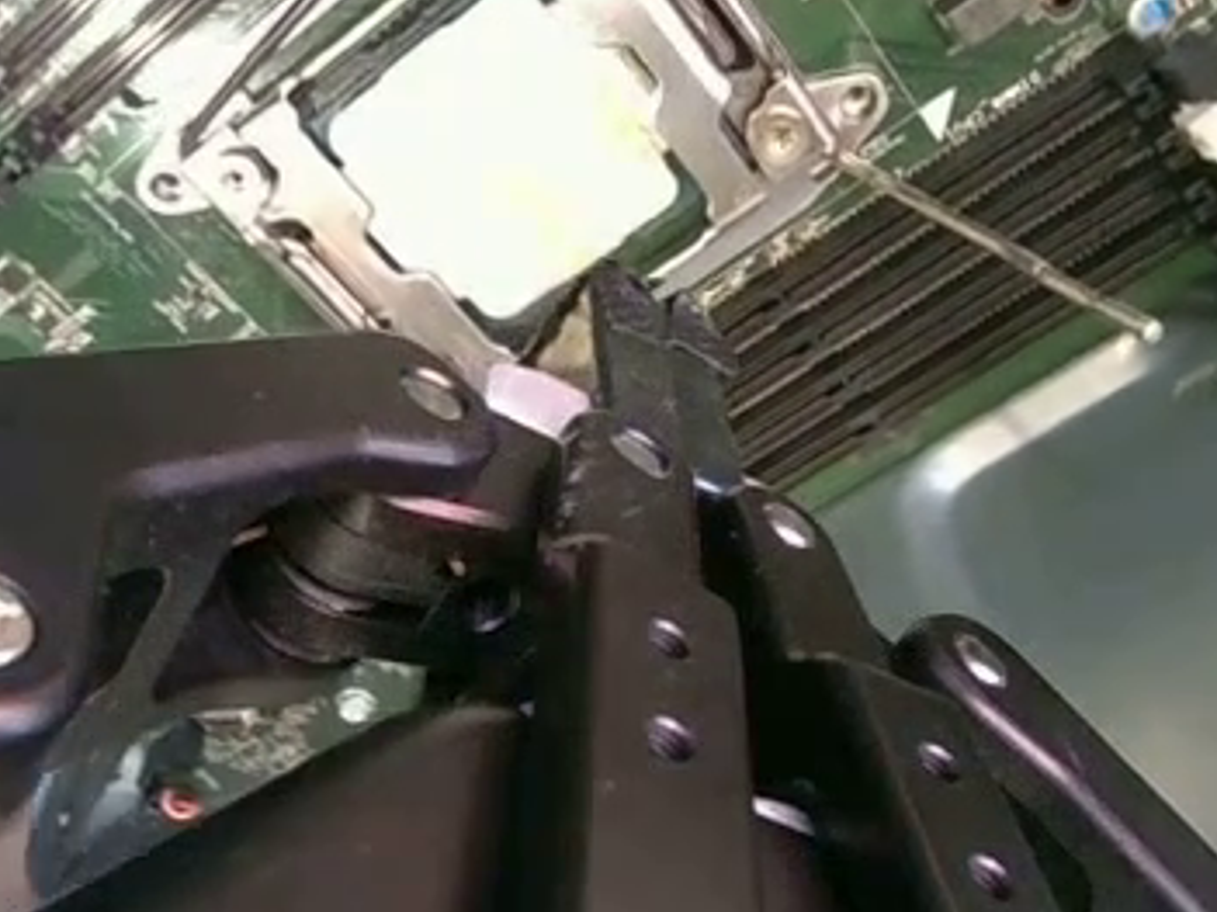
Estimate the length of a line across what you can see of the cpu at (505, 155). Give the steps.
Real span: about 4.6 cm
Endpoints: (385, 241), (628, 68)
Span in pixels = sqrt((628 - 385)^2 + (241 - 68)^2) = 298 px
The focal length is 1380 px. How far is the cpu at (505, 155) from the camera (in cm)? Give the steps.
Depth = focal length * real span / span in pixels = 1380 * 4.6 / 298 = 21.3 cm
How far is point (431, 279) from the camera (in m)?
0.220
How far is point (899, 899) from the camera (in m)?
0.081
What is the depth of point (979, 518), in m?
0.233
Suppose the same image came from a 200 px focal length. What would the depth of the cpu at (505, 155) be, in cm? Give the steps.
Depth = focal length * real span / span in pixels = 200 * 4.6 / 298 = 3.1 cm
